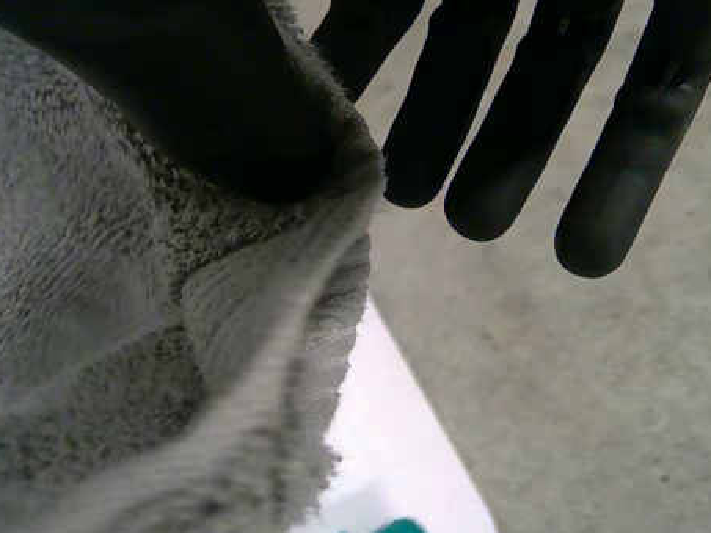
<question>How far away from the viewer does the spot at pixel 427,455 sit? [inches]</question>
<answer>27.6 inches.</answer>
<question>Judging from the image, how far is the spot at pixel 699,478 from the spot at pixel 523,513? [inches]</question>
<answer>8.1 inches.</answer>
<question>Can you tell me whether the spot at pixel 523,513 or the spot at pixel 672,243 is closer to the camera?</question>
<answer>The spot at pixel 672,243.</answer>
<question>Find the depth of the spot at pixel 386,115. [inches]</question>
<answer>28.9 inches.</answer>
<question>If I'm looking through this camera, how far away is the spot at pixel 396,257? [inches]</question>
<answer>29.9 inches.</answer>
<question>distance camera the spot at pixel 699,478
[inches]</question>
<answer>25.6 inches.</answer>
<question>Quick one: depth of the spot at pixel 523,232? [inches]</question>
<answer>27.1 inches.</answer>
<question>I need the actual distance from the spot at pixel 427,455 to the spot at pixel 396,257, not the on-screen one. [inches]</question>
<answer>9.2 inches.</answer>
